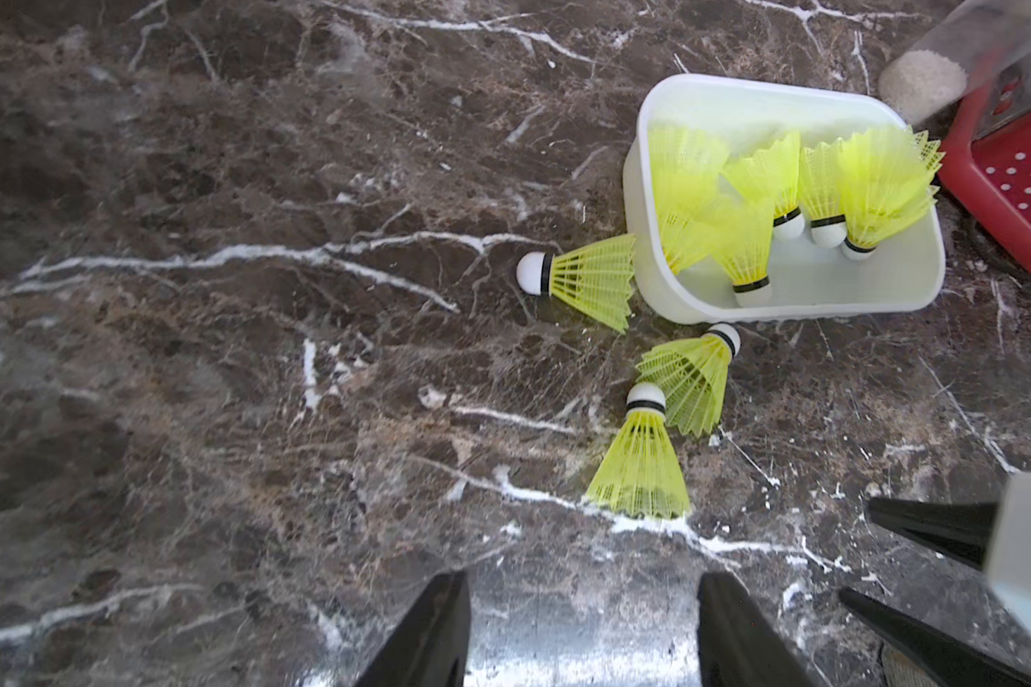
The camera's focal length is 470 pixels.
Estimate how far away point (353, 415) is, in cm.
28.5
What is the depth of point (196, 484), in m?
0.26
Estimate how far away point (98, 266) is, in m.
0.26
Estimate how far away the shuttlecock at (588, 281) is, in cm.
31.3
